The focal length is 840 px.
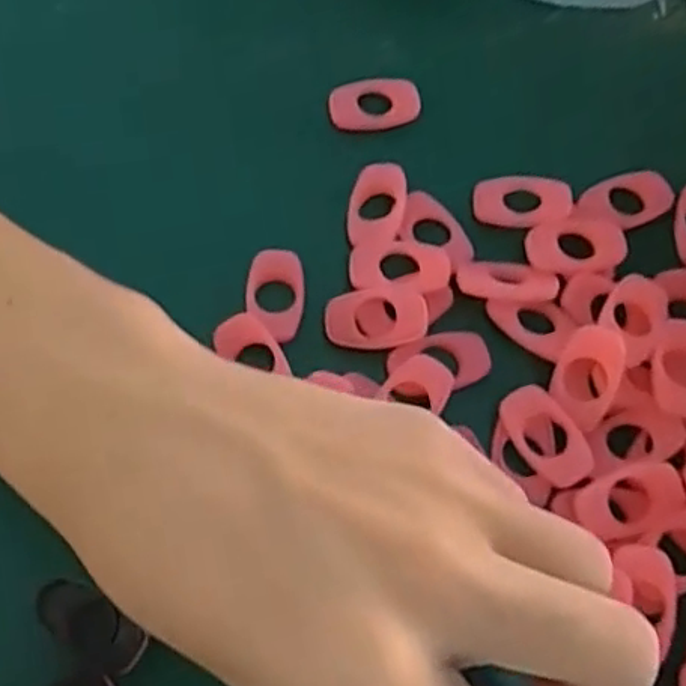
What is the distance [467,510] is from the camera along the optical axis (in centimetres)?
16.8

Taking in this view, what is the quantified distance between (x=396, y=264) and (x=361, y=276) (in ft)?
0.043

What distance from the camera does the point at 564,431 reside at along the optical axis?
259mm

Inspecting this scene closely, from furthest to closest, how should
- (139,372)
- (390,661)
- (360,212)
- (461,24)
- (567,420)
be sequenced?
(461,24) > (360,212) > (567,420) > (139,372) > (390,661)

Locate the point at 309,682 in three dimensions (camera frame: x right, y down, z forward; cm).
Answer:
(-0.6, 6.0, 14.6)

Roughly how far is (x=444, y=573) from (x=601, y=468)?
0.377 feet

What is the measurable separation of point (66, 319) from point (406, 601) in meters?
0.094

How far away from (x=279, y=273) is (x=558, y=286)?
0.092 metres

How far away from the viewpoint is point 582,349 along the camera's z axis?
10.23 inches

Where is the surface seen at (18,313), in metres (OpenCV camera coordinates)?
(-0.071, -0.006, 0.181)

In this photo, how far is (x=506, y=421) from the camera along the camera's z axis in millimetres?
260

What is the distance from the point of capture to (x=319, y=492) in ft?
0.530

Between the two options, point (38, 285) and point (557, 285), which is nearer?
point (38, 285)

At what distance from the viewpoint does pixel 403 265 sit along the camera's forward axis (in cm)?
27.9

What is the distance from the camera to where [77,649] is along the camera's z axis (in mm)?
228

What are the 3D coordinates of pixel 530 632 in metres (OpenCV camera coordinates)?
(0.034, 0.054, 0.156)

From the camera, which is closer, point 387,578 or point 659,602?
point 387,578

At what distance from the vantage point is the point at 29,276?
0.620 feet

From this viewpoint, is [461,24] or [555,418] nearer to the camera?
[555,418]

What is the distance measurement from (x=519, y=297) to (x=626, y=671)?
0.457 feet

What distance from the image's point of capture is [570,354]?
0.261 metres

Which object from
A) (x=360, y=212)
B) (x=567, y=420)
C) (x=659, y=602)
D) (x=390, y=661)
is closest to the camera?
(x=390, y=661)

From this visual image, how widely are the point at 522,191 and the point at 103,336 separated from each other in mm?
169
